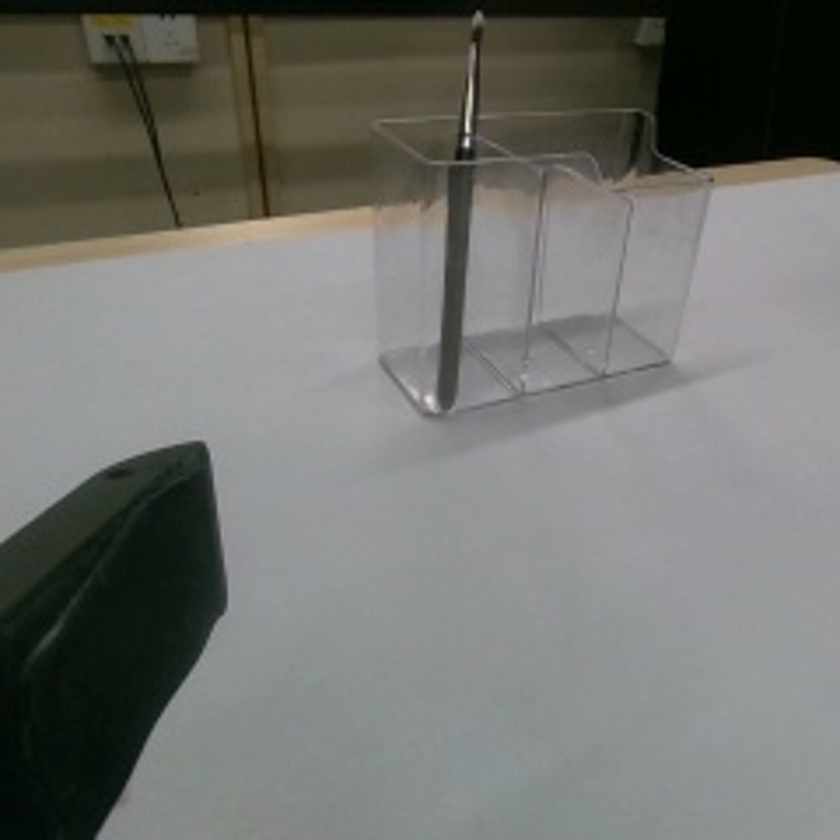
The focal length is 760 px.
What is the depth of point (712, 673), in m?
0.207
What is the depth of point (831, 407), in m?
0.327
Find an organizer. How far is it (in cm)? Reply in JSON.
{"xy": [586, 204], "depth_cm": 27.9}
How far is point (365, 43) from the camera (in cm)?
146.5
